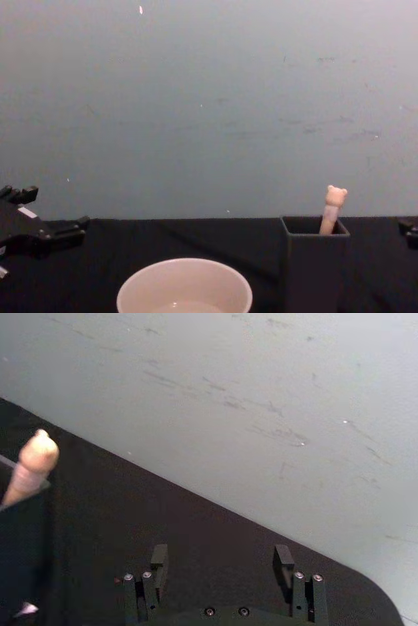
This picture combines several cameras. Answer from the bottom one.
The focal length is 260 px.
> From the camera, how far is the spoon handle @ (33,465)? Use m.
0.150 m
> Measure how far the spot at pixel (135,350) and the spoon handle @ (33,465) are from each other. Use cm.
32.1 cm
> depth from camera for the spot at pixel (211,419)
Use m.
0.413 m
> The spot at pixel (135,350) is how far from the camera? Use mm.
411 mm
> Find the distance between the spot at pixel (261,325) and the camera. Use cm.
34.7 cm
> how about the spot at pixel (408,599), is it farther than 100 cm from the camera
no
